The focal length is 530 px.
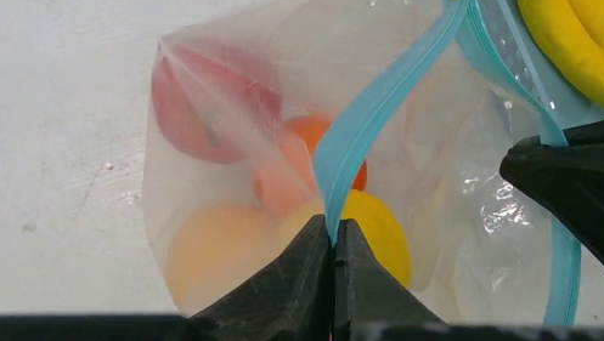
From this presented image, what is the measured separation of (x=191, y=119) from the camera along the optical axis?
1.326 feet

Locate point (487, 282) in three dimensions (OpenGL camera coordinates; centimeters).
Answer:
(14.1, -8.5, -38.6)

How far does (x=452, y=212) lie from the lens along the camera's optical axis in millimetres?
388

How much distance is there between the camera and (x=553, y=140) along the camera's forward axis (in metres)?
0.204

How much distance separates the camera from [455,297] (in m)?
0.385

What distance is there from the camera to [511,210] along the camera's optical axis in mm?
384

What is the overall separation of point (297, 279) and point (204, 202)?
1.028ft

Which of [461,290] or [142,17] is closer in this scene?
[461,290]

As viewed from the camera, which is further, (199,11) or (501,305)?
(199,11)

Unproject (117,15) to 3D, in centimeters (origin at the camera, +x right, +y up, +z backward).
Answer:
(-14.1, 12.0, -42.0)

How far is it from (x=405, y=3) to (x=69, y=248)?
325mm

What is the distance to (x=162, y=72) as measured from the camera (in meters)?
0.417

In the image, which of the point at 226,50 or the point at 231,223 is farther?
the point at 226,50

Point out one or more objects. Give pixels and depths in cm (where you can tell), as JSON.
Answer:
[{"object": "zipper", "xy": [389, 100]}, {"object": "zip-top bag", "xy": [267, 52], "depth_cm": 41.3}]

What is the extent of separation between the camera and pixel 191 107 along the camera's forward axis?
15.96 inches

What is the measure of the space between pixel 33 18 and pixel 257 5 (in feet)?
0.551

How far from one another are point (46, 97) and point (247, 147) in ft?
0.521

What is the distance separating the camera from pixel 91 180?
1.344ft
